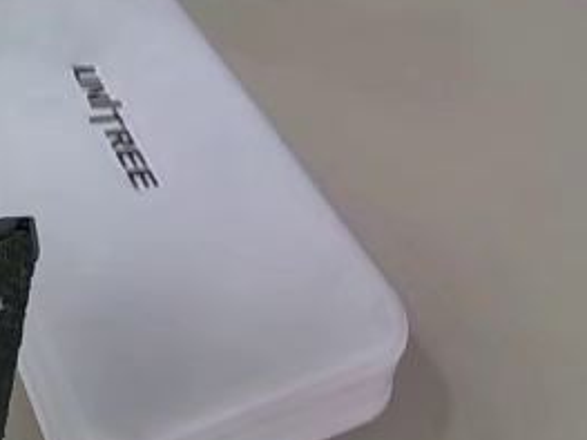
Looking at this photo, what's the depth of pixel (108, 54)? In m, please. About 0.253 metres from the camera.
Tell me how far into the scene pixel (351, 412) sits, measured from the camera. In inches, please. Somewhere near 8.0 inches.
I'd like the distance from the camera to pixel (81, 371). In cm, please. Roughly 17.9 centimetres from the viewpoint.
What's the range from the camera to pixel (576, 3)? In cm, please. Around 37.8 centimetres.
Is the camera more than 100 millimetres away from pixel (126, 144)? Yes.
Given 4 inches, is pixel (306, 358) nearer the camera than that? No.
